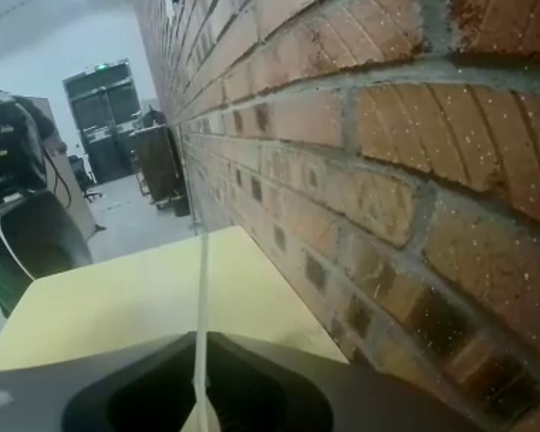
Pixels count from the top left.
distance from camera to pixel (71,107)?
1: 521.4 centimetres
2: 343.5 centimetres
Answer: 2: 343.5 centimetres
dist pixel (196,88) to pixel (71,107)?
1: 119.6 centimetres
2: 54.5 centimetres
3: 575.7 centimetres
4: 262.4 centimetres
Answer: 3: 575.7 centimetres
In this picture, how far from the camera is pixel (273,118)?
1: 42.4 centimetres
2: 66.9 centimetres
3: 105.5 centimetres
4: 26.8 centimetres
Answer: 4: 26.8 centimetres
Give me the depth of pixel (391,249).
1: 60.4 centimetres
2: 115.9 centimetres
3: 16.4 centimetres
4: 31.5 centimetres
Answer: 3: 16.4 centimetres
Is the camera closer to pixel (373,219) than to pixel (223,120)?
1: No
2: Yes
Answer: 2: Yes
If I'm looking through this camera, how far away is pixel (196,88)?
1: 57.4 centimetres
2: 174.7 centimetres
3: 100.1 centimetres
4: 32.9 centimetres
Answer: 1: 57.4 centimetres
